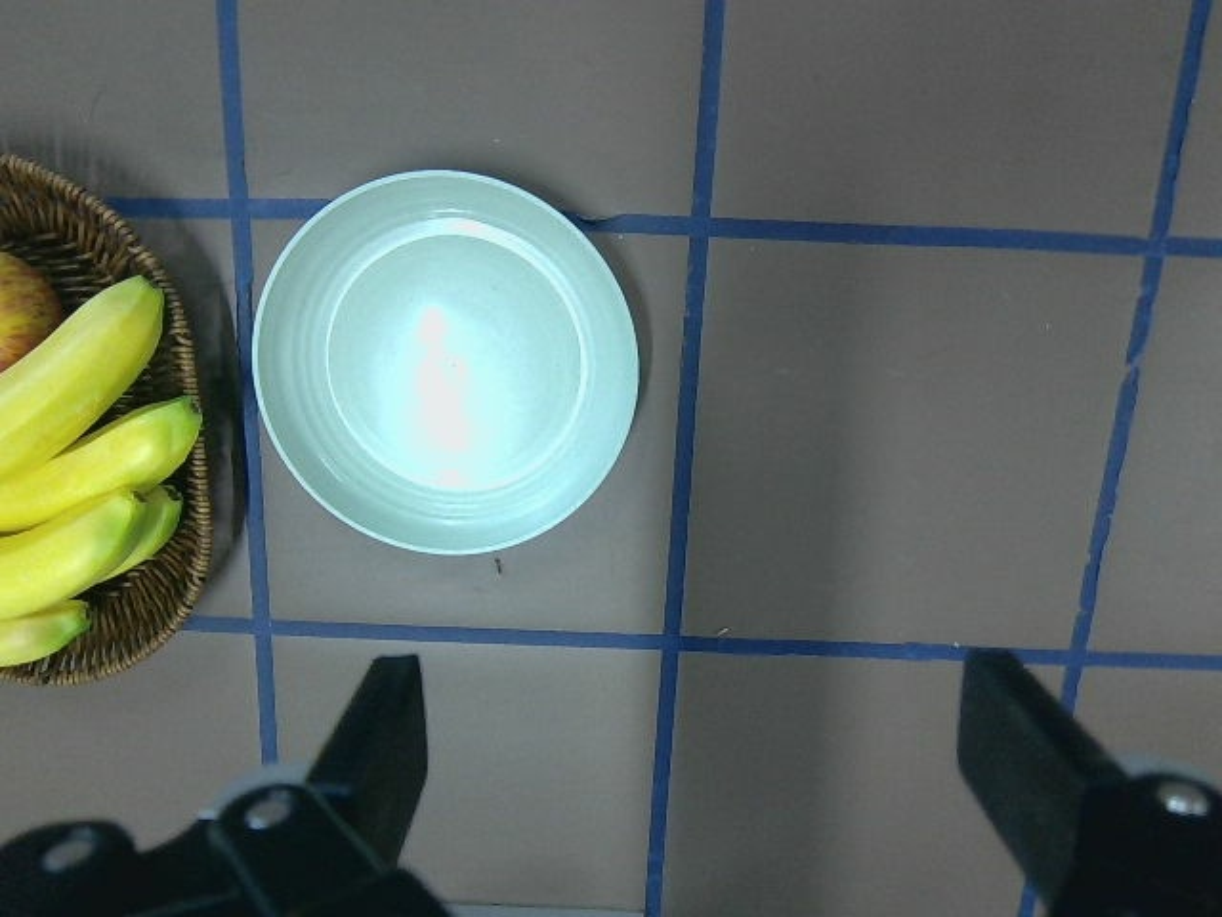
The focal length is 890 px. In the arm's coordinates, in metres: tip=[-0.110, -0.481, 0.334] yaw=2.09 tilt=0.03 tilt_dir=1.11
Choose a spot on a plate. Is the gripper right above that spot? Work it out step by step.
Plate: at (447, 367)
Spot straight below the gripper: (651, 388)
Offset right in the picture ~ -0.108 m
Offset up in the picture ~ 0.015 m
Picture right, in the arm's axes = (cos(yaw), sin(yaw)) = (cos(2.09), sin(2.09)) = (-0.496, 0.868)
Picture up, in the arm's axes = (-sin(yaw), cos(yaw)) = (-0.868, -0.496)
Move = offset right * picture right + offset up * picture up = -0.108 * (-0.496, 0.868) + 0.015 * (-0.868, -0.496) = (0.041, -0.101) m
Goal = tip + move = (-0.110, -0.481) + (0.041, -0.101) = (-0.069, -0.582) m
Length of the move = sqrt(0.041**2 + (-0.101)**2) = 0.109 m
Lined up (within 0.02 m)? 0.109 >= 0.02, so no
